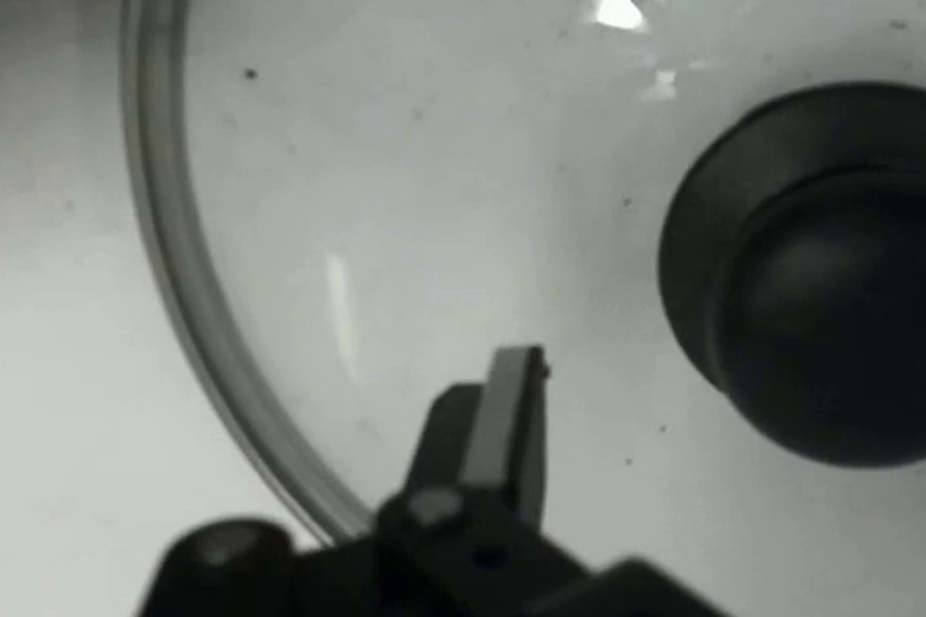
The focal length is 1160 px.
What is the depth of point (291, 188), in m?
0.219
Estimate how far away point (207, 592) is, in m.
0.101
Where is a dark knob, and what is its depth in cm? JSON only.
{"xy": [858, 220], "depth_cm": 17.6}
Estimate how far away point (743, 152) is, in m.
0.199
